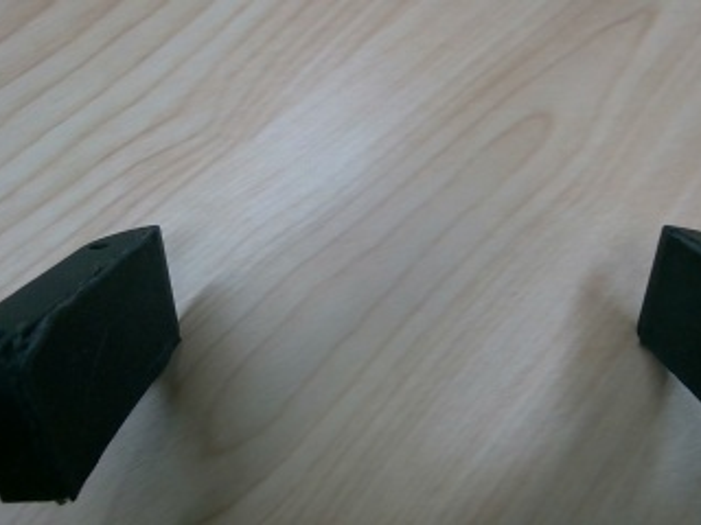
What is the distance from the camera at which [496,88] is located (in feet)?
0.40

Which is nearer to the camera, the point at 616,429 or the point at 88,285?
the point at 88,285

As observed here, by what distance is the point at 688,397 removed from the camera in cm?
9.2

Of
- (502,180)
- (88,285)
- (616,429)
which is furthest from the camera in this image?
(502,180)

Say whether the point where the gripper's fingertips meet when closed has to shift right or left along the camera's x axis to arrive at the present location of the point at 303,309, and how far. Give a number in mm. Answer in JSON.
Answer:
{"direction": "left", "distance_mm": 27}

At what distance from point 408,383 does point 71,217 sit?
8.5 centimetres

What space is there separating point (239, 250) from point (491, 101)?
73 millimetres

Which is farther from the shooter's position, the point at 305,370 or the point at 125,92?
the point at 125,92

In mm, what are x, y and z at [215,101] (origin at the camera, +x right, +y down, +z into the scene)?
(-34, -41, 122)

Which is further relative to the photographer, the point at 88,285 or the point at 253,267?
the point at 253,267

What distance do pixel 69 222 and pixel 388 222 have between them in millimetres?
73

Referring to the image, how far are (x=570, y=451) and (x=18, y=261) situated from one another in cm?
12.4

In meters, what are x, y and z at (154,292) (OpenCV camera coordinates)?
(-0.032, 0.005, 0.081)

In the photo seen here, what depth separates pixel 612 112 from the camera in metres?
0.12

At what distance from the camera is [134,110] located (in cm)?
12.2

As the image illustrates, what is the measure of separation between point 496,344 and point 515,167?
0.143 ft

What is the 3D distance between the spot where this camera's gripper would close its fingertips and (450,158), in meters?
0.03

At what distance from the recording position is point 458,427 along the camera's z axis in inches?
3.64

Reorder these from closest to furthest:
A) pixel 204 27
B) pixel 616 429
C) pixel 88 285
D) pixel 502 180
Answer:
pixel 88 285 < pixel 616 429 < pixel 502 180 < pixel 204 27

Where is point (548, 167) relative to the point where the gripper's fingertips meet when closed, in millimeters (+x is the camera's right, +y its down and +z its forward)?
(31, -25, 1)

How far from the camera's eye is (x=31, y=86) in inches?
4.97

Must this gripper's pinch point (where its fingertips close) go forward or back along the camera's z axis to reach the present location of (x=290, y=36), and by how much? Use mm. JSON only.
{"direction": "forward", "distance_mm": 18}

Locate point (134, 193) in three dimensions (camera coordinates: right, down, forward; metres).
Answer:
(-0.050, -0.016, 0.114)

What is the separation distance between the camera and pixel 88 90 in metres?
0.12

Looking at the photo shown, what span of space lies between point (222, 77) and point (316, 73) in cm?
2.4

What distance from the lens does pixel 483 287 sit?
0.10 metres

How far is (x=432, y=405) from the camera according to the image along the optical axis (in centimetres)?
9.4
